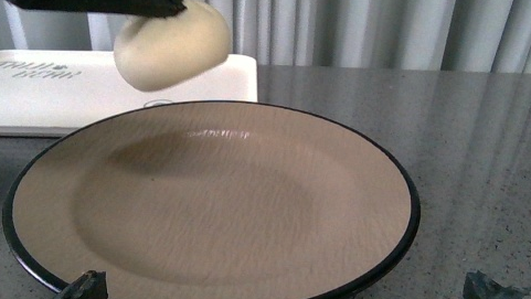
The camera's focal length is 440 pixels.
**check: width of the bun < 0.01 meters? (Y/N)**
N

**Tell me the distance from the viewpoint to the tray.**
approximately 0.50 meters

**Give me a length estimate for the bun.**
approximately 0.06 meters

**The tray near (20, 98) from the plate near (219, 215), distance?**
approximately 0.35 meters

